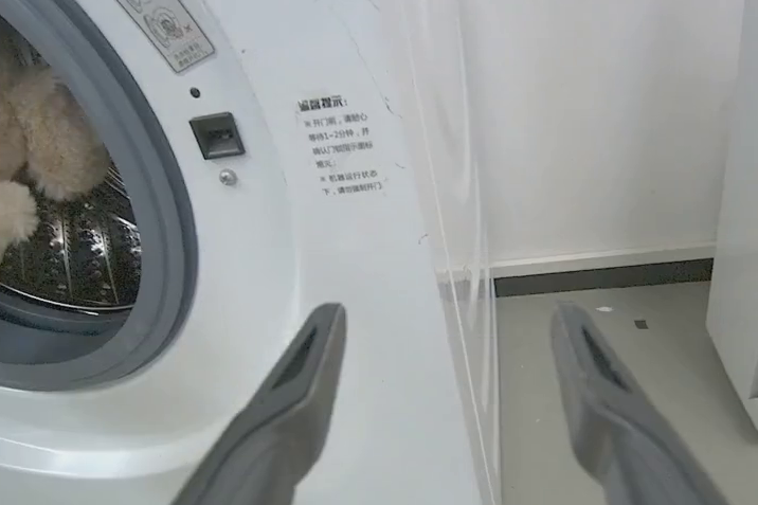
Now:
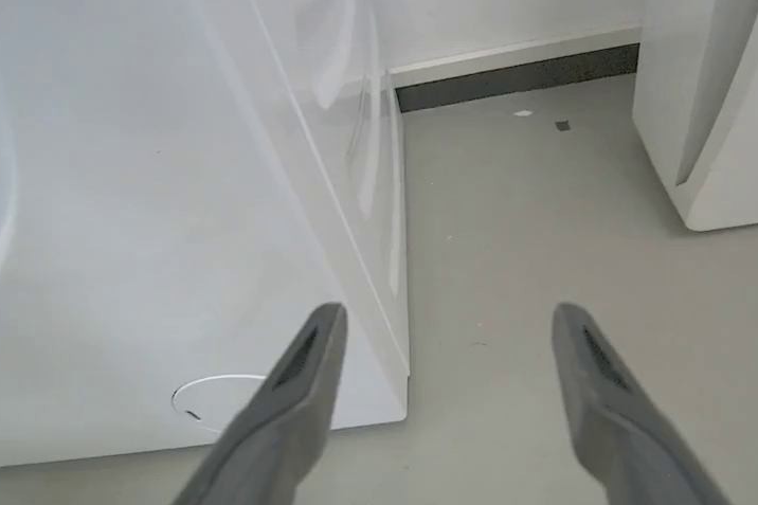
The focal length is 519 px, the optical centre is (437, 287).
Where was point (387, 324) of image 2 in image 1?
[493, 504]
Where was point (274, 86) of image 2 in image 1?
[458, 335]
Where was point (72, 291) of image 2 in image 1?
hidden
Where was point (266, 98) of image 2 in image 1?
[457, 348]
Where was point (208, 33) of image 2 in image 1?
[441, 319]
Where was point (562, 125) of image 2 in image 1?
[640, 323]
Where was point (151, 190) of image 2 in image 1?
[366, 399]
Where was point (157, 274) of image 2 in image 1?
[343, 453]
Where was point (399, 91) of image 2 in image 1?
[497, 281]
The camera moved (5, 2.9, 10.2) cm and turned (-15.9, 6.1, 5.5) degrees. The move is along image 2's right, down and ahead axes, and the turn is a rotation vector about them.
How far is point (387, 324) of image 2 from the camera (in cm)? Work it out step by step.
Match in image 1: (493, 504)
Lens distortion: small
With the camera's turn undone = (493, 504) rotated by (15.9, -6.1, -5.5) degrees = (448, 345)
Shift in x = 448 - 387 = 61 px
Pixels from centre = 448 - 437 = 11 px
Depth = (focal length * move right - pixels from centre * move ahead) / shift = (519 * 5 - 11 * 10.2) / 61 = (2595 - 112.2) / 61 = 2482.8 / 61 = 40.7 cm
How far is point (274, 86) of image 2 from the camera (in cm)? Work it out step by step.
Match in image 1: (458, 335)
Lens distortion: small
With the camera's turn undone = (458, 335) rotated by (15.9, -6.1, -5.5) degrees = (400, 190)
Shift in x = 400 - 274 = 126 px
Pixels from centre = 400 - 437 = -37 px
Depth = (focal length * move right - pixels from centre * move ahead) / shift = (519 * 5 - (-37) * 10.2) / 126 = (2595 - (-377.4)) / 126 = 2972.4 / 126 = 23.6 cm
